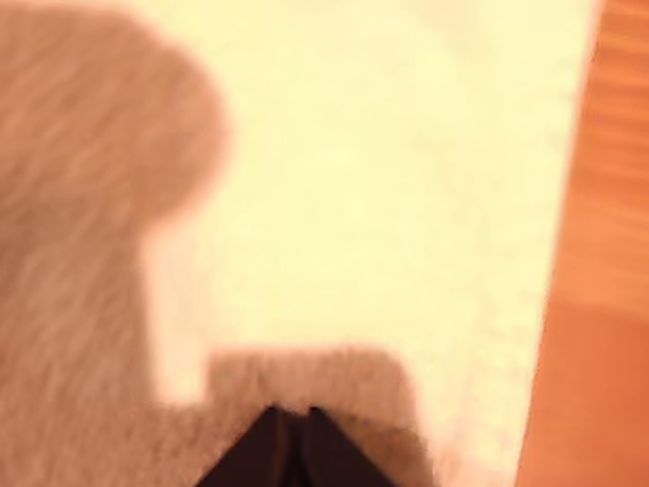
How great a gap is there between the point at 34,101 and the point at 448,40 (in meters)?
0.059

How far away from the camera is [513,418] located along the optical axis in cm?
13.7

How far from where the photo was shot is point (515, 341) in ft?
0.452

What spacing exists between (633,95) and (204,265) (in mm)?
70

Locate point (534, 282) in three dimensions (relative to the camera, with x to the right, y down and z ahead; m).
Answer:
(0.030, 0.006, 0.139)

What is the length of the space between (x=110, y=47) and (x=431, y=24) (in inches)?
1.80

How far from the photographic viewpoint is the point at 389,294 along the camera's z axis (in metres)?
0.134

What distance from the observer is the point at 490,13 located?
140mm

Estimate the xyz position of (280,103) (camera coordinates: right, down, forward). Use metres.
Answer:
(-0.006, -0.020, 0.133)

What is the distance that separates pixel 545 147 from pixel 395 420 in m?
0.045

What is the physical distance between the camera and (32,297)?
12.4 centimetres

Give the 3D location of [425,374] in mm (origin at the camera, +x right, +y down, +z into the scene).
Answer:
(14, 18, 134)

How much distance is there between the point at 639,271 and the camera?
14.5 cm

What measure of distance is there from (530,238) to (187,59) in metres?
0.055

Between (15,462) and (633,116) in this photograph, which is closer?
(15,462)

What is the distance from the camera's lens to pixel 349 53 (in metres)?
0.135

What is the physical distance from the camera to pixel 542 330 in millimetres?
141

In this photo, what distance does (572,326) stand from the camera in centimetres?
14.2

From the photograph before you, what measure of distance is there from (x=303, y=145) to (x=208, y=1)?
24 millimetres
